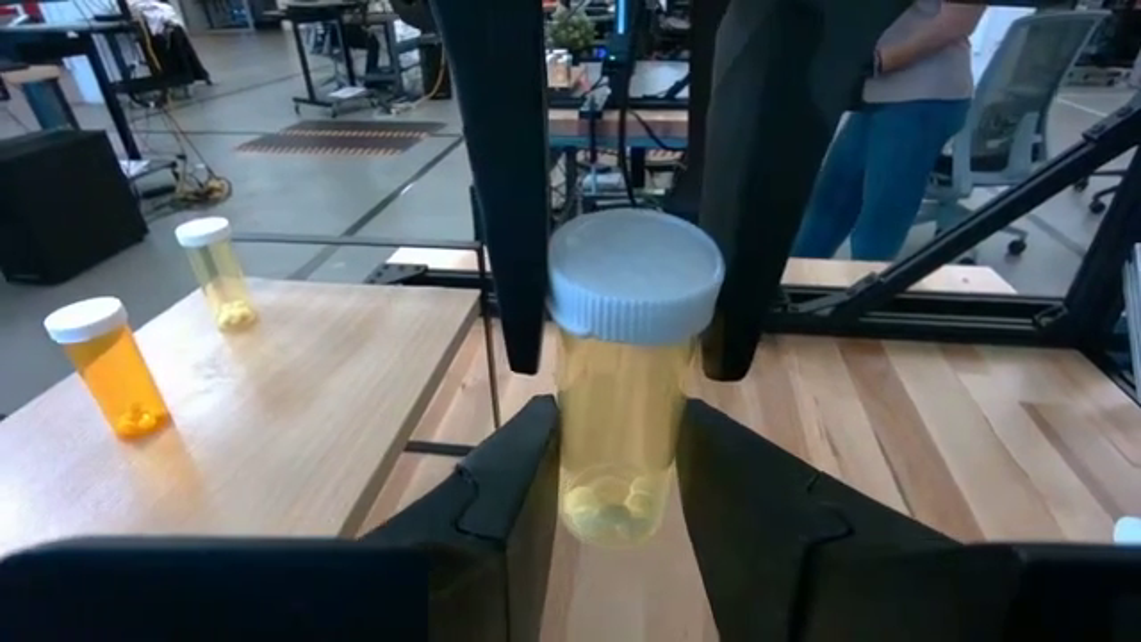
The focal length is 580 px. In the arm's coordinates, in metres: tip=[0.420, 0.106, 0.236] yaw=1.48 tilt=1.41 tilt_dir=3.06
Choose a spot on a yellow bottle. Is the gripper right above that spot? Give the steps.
Yellow bottle: pixel (90, 329)
Spot straight below the gripper: (627, 426)
Gap right in the image ≈ -0.213 m
Gap up in the image ≈ 0.117 m
Image right, in the arm's axes = (cos(yaw), sin(yaw)) = (cos(1.48), sin(1.48)) = (0.091, 0.996)
Image up, in the arm's axes = (-sin(yaw), cos(yaw)) = (-0.996, 0.091)
Move = gap right × image right + gap up × image up = -0.213 × (0.091, 0.996) + 0.117 × (-0.996, 0.091) = (-0.136, -0.202) m
Target = tip + move = (0.420, 0.106) + (-0.136, -0.202) = (0.284, -0.096) m
Length of the move = √((-0.136)² + (-0.202)²) = 0.244 m
Lined up (within 0.02 m)? 0.244 ≥ 0.02, so no
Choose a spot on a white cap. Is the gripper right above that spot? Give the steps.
White cap: pixel (635, 261)
Spot straight below the gripper: (627, 426)
Gap right in the image ≈ 0.000 m
Gap up in the image ≈ -0.008 m (measured in the arm's xy plane; from this camera angle, the point appears above the landing spot)
Image right, in the arm's axes = (cos(yaw), sin(yaw)) = (cos(1.48), sin(1.48)) = (0.091, 0.996)
Image up, in the arm's axes = (-sin(yaw), cos(yaw)) = (-0.996, 0.091)
Move = gap right × image right + gap up × image up = 0.000 × (0.091, 0.996) + (-0.008) × (-0.996, 0.091) = (0.008, -0.001) m
Target = tip + move = (0.420, 0.106) + (0.008, -0.001) = (0.428, 0.105) m
Length of the move = √(0.008² + (-0.001)²) = 0.008 m
Lined up (within 0.02 m)? 0.008 < 0.02, so yes
